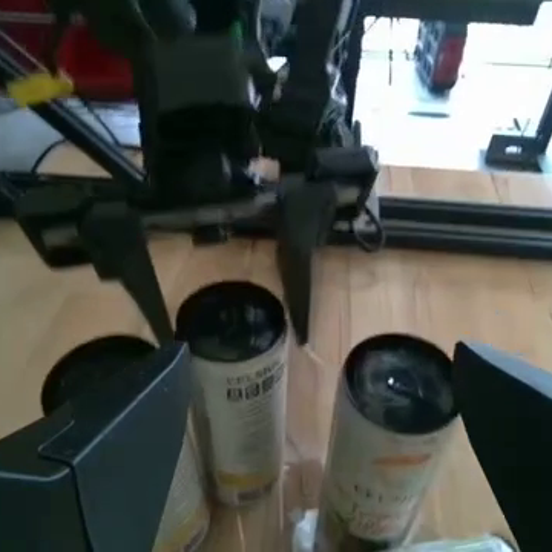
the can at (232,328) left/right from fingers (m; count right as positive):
-0.033
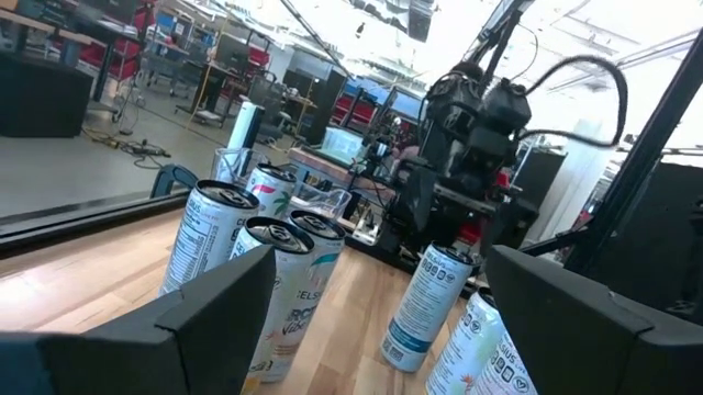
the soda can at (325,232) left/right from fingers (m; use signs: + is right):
-0.036
